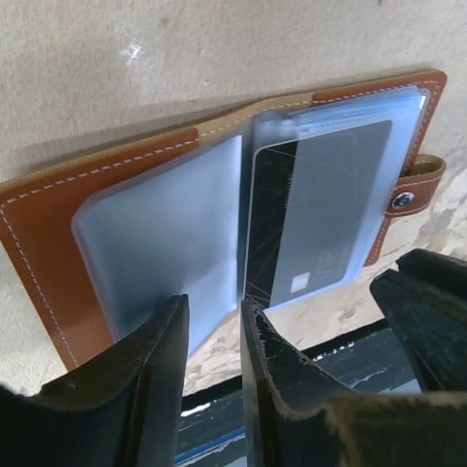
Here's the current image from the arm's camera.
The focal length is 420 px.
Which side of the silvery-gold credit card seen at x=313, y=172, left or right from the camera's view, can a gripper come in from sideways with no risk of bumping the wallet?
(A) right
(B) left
A
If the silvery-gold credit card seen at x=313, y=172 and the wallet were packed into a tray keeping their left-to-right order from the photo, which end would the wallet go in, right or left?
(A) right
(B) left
B
